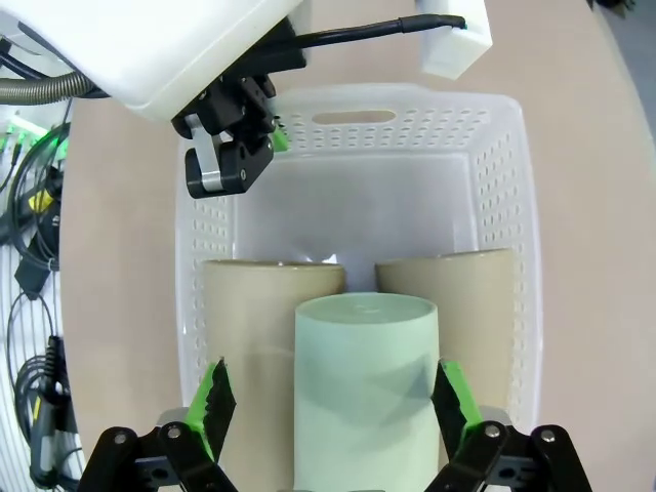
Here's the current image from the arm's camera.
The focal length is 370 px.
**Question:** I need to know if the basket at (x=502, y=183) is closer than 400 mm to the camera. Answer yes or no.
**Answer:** Yes.

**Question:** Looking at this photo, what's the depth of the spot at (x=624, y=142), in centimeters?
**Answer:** 26.5

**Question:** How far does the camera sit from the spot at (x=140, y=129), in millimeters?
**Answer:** 297

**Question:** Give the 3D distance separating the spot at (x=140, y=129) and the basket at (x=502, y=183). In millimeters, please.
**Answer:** 303

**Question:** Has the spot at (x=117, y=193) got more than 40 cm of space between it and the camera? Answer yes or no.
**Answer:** No.

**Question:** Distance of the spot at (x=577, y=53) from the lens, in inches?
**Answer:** 10.8

